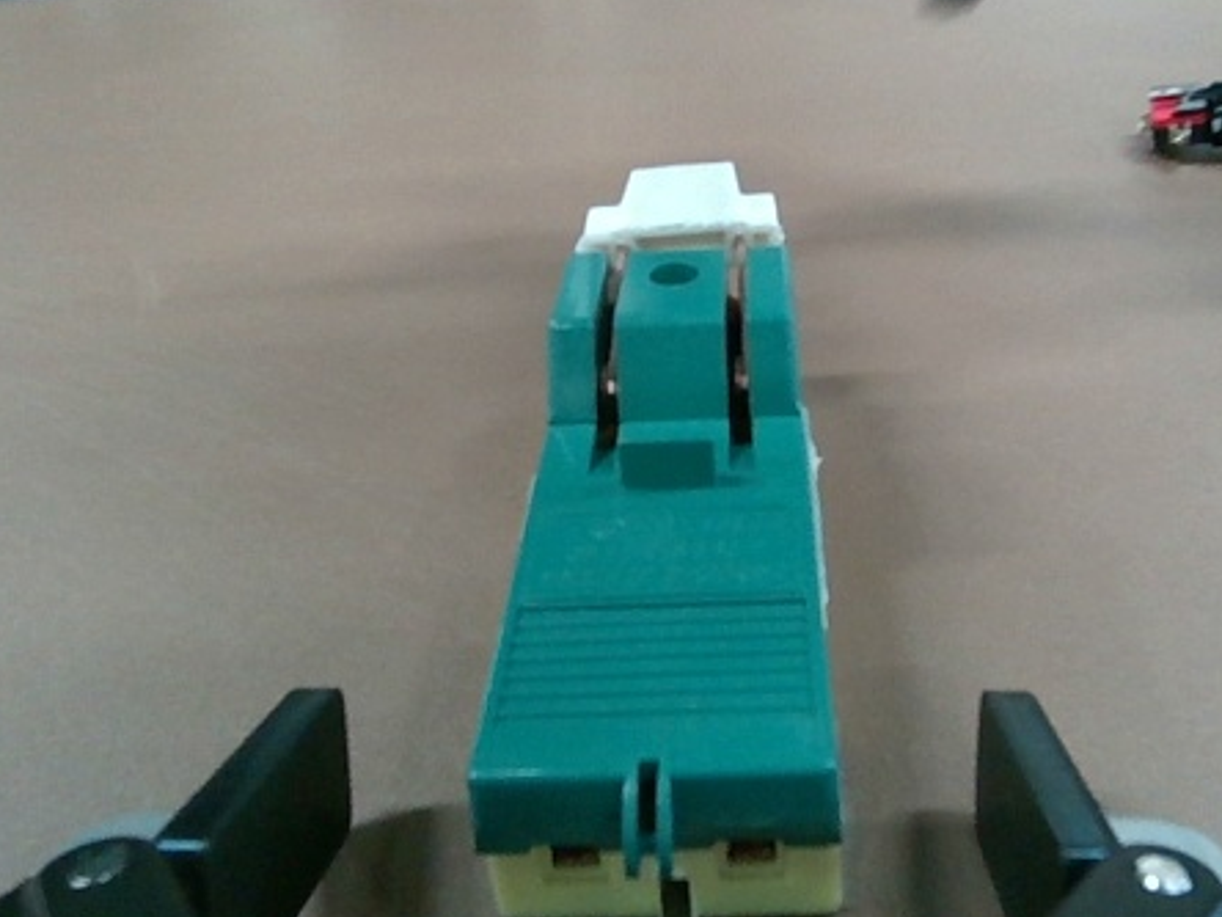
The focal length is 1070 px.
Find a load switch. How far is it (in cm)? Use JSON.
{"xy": [664, 587], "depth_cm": 14.4}
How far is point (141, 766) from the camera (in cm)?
16.2
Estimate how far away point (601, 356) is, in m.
0.178
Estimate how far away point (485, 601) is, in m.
0.190
